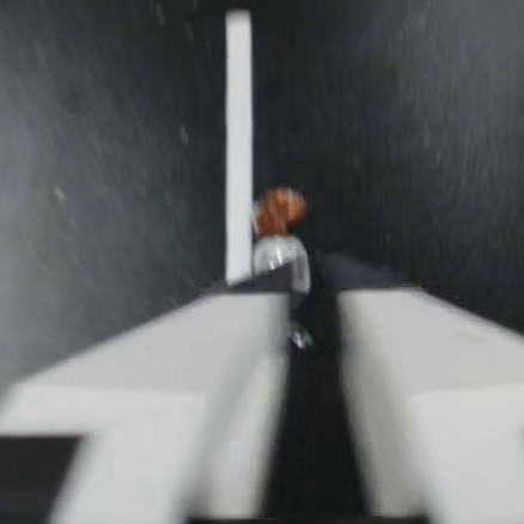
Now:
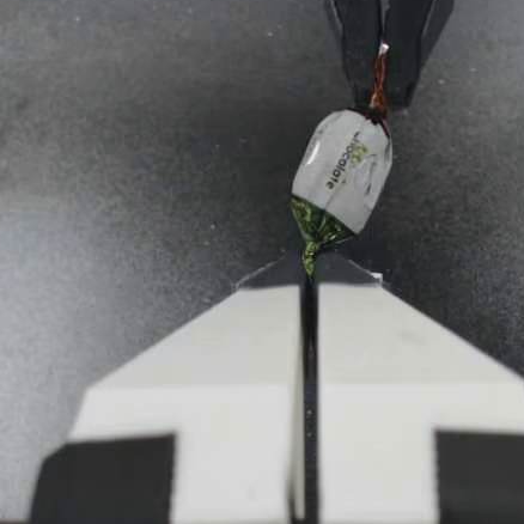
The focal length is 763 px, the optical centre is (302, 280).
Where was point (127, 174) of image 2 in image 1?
out of view
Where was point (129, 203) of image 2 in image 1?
out of view
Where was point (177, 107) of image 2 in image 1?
out of view
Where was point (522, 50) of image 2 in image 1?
out of view
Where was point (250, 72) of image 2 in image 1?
out of view
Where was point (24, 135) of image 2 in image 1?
out of view
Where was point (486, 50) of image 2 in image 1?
out of view
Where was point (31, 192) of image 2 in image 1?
out of view
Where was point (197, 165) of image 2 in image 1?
out of view
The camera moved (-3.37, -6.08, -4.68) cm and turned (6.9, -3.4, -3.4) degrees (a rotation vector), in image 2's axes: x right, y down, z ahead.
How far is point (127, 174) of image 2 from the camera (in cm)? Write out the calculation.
Match in image 1: out of view, so can't triangulate
Depth by eye ≈ 37.4 cm
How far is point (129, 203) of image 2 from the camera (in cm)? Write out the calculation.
Match in image 1: out of view, so can't triangulate
Depth by eye ≈ 36.9 cm
